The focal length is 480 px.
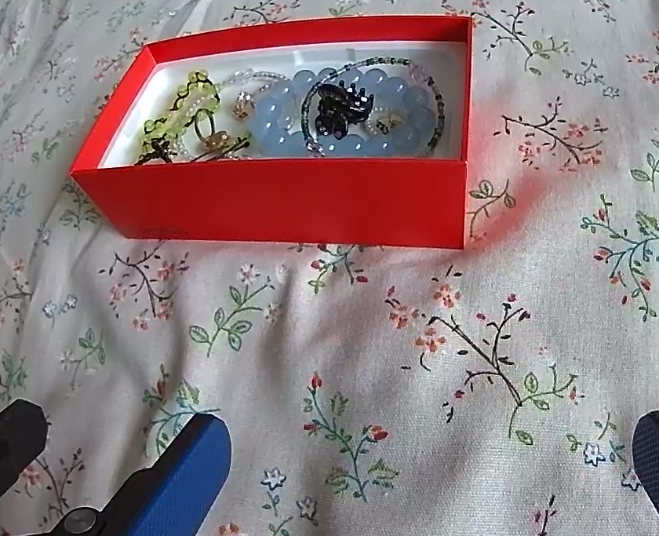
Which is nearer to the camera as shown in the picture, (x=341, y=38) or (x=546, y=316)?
(x=546, y=316)

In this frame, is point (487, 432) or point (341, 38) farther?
point (341, 38)

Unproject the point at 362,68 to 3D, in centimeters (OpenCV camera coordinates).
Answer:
(1.2, -9.0, 20.7)

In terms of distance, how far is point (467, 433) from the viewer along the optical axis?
0.16 metres

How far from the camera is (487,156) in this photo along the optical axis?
220 millimetres

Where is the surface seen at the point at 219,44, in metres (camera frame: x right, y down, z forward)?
(-0.063, -0.117, 0.234)

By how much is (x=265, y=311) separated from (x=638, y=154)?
190 millimetres

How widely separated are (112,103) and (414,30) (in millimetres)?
155

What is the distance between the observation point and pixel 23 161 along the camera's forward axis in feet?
1.01

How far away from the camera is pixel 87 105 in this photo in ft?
1.03

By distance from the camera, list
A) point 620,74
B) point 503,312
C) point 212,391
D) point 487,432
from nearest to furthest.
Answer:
point 487,432 < point 503,312 < point 212,391 < point 620,74

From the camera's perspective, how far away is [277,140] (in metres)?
0.20

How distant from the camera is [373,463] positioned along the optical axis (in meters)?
0.17

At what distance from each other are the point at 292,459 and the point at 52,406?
0.13 metres

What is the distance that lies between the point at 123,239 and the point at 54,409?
97mm

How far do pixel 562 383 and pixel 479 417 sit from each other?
35mm

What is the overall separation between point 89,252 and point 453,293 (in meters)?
0.20

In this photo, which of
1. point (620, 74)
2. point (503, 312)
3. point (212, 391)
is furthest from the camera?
point (620, 74)

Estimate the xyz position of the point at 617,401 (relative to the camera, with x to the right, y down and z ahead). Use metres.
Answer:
(0.107, 0.052, 0.155)

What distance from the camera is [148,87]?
0.24 m

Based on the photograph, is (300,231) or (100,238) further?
(100,238)

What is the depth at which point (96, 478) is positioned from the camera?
0.624 feet

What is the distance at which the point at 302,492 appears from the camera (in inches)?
6.86
